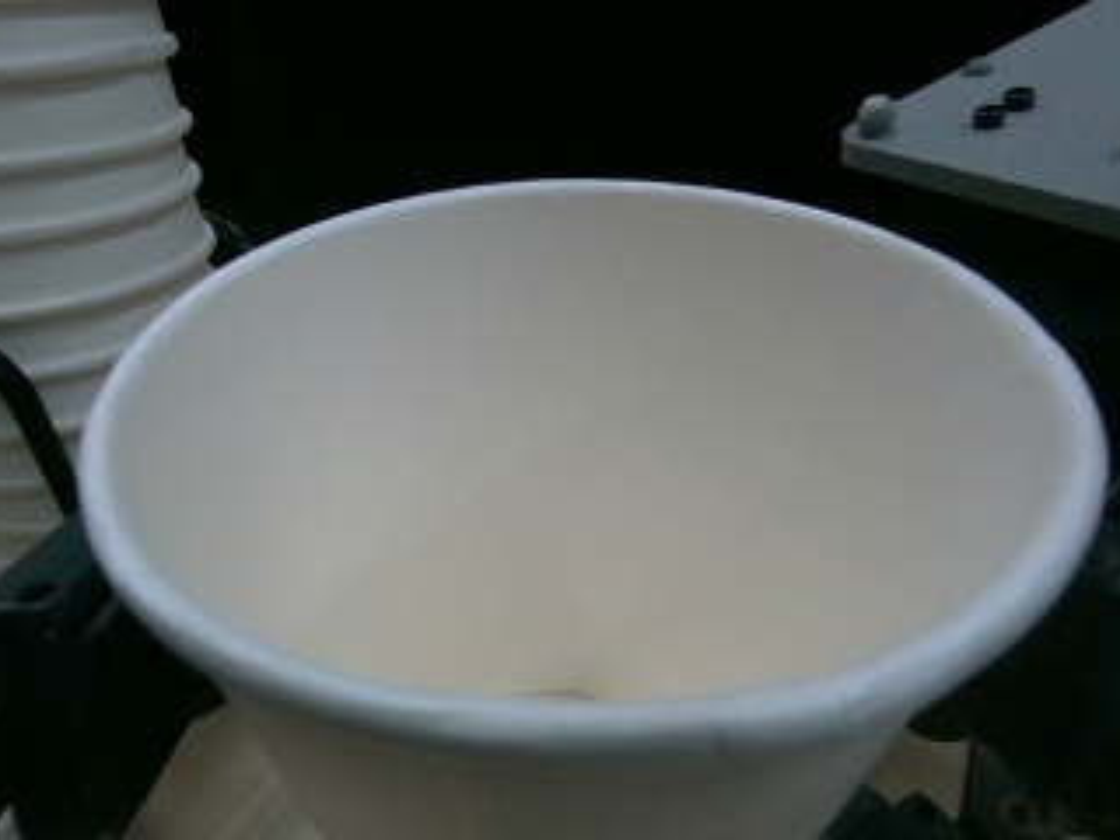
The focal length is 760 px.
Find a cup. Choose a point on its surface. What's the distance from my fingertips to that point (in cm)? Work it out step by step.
Where the fingertips would meet: at (561, 470), depth ≈ 11.4 cm
Cup: at (596, 474), depth ≈ 11.0 cm
Forward = object depth - fingertip depth = 11.0 - 11.4 = -0.4 cm
Right of the fingertips ≈ 0.5 cm
Down from the fingertips ≈ 0.0 cm
Total distance = √(forward² + right² + down²) = √((-0.4)² + 0.5² + 0.0²) = 0.6 cm
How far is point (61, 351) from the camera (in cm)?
17.1
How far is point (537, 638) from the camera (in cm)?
12.6
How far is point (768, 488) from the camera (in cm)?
9.7
